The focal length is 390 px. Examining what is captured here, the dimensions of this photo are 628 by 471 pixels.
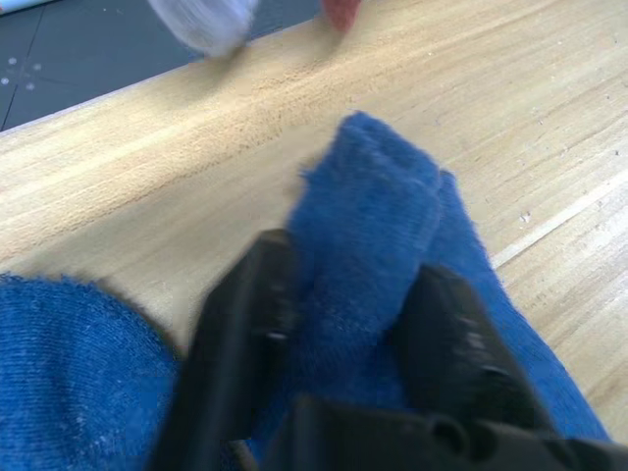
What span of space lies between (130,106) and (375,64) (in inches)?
3.62

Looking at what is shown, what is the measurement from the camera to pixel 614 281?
0.13 m

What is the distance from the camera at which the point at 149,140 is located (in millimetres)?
127

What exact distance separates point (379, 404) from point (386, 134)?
2.80 inches

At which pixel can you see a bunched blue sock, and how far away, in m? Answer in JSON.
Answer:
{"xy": [367, 235], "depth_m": 0.088}

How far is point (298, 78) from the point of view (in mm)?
142

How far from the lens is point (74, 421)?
0.08 metres

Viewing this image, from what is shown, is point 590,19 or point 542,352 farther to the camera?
point 590,19

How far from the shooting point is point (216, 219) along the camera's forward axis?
120 millimetres

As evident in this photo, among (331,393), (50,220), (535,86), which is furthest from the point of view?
(535,86)

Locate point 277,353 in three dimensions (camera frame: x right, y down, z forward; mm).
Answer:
(-6, 20, 66)

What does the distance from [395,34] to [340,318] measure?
0.423 ft

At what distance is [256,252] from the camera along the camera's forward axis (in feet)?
0.25

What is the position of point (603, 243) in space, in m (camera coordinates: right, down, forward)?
(0.105, 0.003, 0.136)

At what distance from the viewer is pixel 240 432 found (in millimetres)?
65

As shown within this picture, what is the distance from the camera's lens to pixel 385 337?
0.274ft

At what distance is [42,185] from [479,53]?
17.2 cm
